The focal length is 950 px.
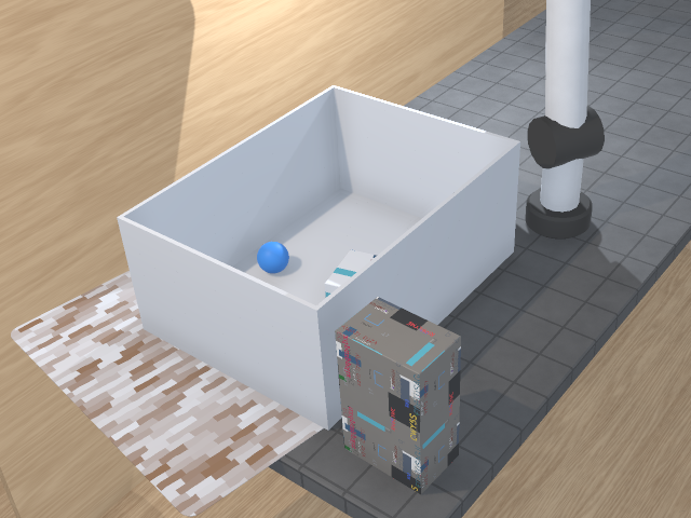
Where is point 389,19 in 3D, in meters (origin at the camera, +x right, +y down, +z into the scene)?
(0.098, -0.536, 2.126)

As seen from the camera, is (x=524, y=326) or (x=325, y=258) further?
(x=325, y=258)

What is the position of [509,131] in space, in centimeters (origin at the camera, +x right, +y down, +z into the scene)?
(26.8, -20.9, 155.2)

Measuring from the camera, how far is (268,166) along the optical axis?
1276 mm

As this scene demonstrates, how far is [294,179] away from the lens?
1.33m

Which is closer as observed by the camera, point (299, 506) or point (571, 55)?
point (571, 55)

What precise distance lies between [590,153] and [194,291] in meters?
0.55

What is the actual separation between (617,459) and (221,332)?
3.835 feet

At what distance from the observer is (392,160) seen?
133.3 cm

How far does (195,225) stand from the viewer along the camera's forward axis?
1199 millimetres

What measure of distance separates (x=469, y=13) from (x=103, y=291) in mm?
1456

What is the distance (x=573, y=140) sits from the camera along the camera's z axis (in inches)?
48.03

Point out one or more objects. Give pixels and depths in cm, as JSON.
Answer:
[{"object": "ball", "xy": [272, 257], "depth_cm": 124.1}, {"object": "box", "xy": [400, 392], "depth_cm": 89.5}]

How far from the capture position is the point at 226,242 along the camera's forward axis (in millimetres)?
1259

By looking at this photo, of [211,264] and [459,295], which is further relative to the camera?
[459,295]

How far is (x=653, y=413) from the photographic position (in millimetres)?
2049

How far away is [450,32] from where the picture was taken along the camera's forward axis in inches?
92.68

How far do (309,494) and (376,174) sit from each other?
2.712ft
